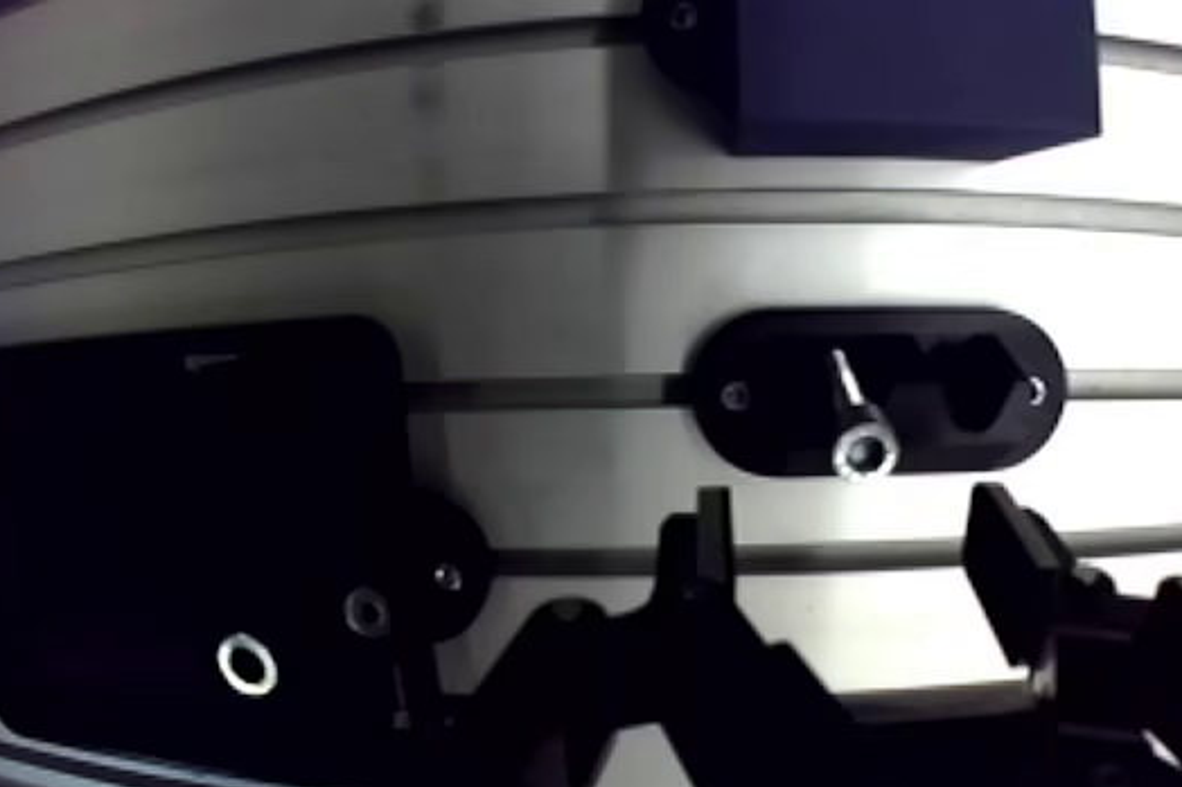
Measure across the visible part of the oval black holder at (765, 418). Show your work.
True span ~ 11.2 cm
Opposite edges: (671, 392), (1068, 392)
Apparent span = 1068 - 671 = 397 px
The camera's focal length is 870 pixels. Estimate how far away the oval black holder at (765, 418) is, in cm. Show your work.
Depth = focal length * true span / apparent span = 870 * 11.2 / 397 = 24.5 cm
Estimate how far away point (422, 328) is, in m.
0.23
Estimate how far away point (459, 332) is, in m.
0.23
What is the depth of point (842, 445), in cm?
18.5
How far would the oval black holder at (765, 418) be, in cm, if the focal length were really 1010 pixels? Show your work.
Depth = focal length * true span / apparent span = 1010 * 11.2 / 397 = 28.5 cm
